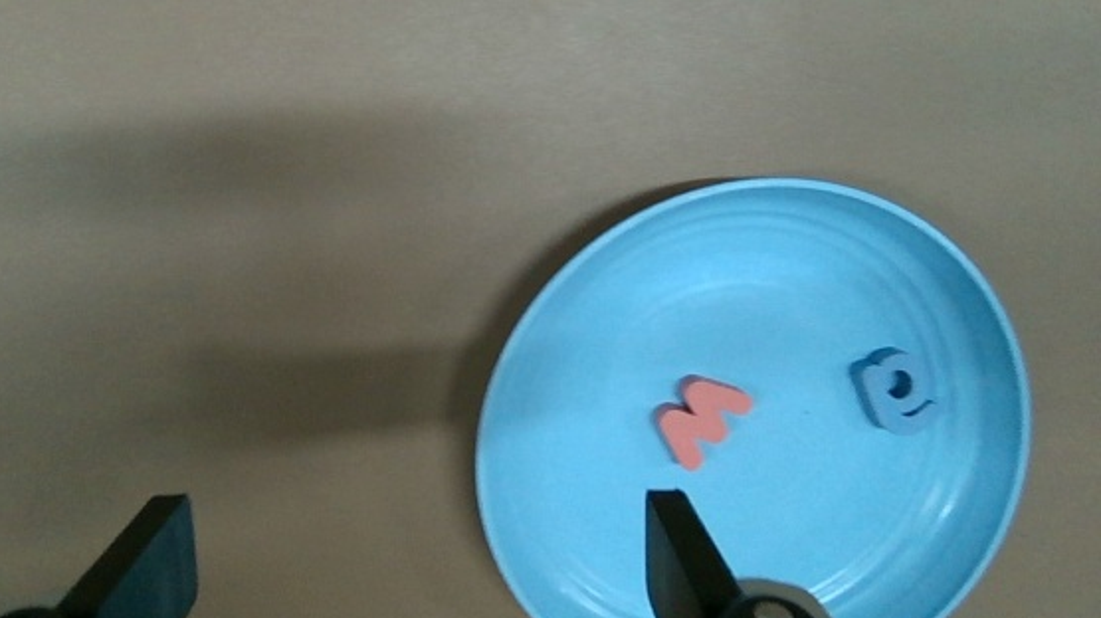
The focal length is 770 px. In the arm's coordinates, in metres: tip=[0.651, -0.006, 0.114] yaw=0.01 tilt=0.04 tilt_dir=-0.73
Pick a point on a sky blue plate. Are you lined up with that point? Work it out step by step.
Sky blue plate: at (765, 260)
Going straight down, the gripper lands at: (427, 339)
Offset right in the picture ≈ 0.122 m
Offset up in the picture ≈ 0.029 m
Picture right, in the arm's axes = (cos(yaw), sin(yaw)) = (cos(0.01), sin(0.01)) = (1.000, 0.010)
Picture up, in the arm's axes = (-sin(yaw), cos(yaw)) = (-0.010, 1.000)
Move = offset right × picture right + offset up × picture up = 0.122 × (1.000, 0.010) + 0.029 × (-0.010, 1.000) = (0.122, 0.030) m
Goal = tip + move = (0.651, -0.006) + (0.122, 0.030) = (0.773, 0.024) m
Distance to move = √(0.122² + 0.030²) = 0.126 m
Lined up (within 0.02 m)? 0.126 ≥ 0.02, so no
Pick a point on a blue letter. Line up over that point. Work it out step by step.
Blue letter: at (894, 389)
Going straight down, the gripper lands at: (427, 339)
Offset right in the picture ≈ 0.175 m
Offset up in the picture ≈ -0.022 m
Picture right, in the arm's axes = (cos(yaw), sin(yaw)) = (cos(0.01), sin(0.01)) = (1.000, 0.010)
Picture up, in the arm's axes = (-sin(yaw), cos(yaw)) = (-0.010, 1.000)
Move = offset right × picture right + offset up × picture up = 0.175 × (1.000, 0.010) + (-0.022) × (-0.010, 1.000) = (0.175, -0.020) m
Goal = tip + move = (0.651, -0.006) + (0.175, -0.020) = (0.826, -0.026) m
Distance to move = √(0.175² + (-0.020)²) = 0.176 m
Lined up already (within 0.02 m)? 0.176 ≥ 0.02, so no
